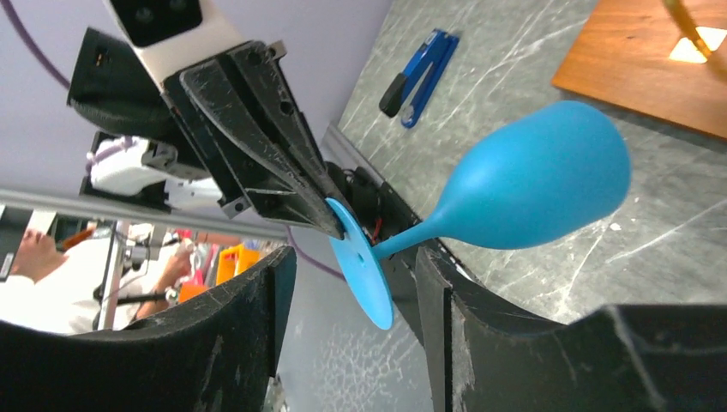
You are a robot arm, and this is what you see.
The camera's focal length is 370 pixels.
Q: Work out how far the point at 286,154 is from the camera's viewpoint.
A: 0.212 m.
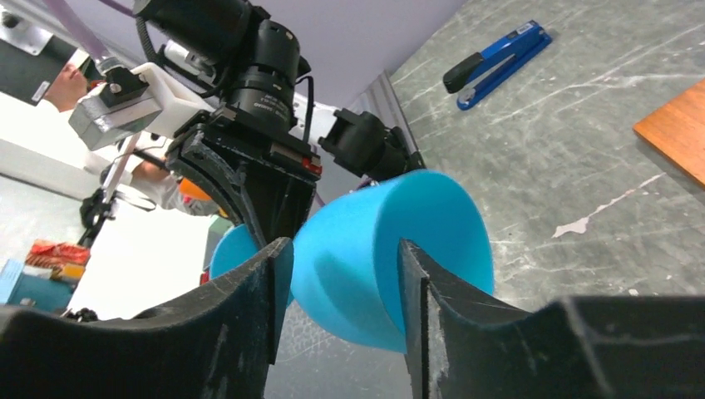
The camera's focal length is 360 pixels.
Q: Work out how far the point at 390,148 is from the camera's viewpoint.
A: 0.569 m.
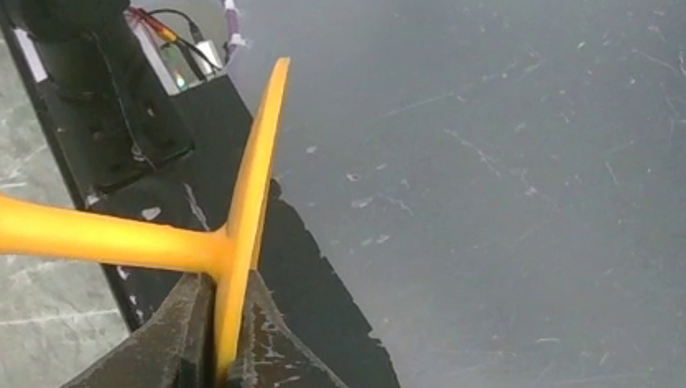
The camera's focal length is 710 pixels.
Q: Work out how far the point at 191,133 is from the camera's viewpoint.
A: 0.462 m.
